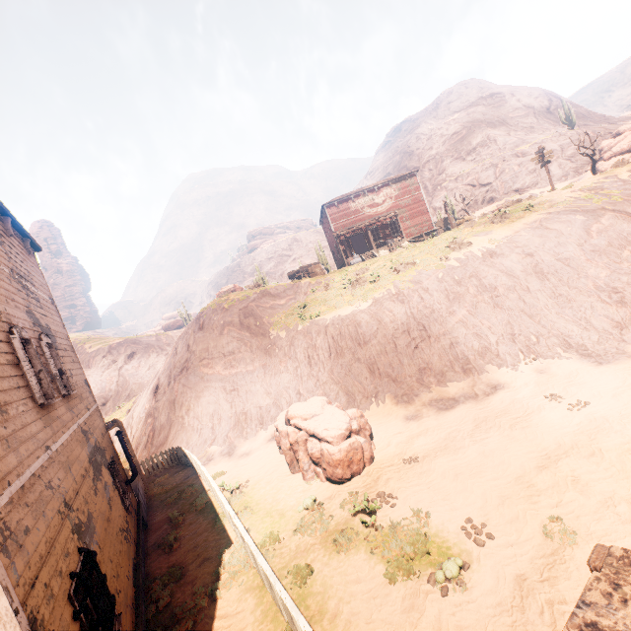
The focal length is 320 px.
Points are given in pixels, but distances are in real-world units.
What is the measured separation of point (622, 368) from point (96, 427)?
17644mm

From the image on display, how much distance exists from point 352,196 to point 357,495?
28.9 meters

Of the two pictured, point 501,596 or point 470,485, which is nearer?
point 501,596

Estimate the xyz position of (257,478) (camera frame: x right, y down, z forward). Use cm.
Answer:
(-228, 644, 1246)

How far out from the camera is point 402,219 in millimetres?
32500

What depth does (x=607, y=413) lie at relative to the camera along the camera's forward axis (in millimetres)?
8898

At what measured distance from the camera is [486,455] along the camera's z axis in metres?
9.07

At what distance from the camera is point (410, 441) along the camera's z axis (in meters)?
11.2

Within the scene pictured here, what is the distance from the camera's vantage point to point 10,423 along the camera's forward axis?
15.2ft

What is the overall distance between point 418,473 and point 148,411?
68.0 feet

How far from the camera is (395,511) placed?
8.18 m

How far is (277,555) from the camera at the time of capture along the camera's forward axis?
812cm

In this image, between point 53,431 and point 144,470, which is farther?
point 144,470

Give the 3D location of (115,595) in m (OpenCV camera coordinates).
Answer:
(-3.79, 5.33, 5.99)

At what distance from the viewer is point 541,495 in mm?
7078

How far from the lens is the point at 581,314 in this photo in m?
13.7

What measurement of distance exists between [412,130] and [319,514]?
252 feet

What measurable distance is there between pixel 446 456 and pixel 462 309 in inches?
322

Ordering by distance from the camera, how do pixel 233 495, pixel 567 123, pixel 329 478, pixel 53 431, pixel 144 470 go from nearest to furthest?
pixel 53 431, pixel 329 478, pixel 233 495, pixel 144 470, pixel 567 123

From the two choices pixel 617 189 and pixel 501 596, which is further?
pixel 617 189

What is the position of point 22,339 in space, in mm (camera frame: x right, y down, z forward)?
(-6083, 501, 6543)

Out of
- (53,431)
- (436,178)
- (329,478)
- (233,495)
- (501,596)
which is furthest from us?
(436,178)

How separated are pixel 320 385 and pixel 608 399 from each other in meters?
11.1
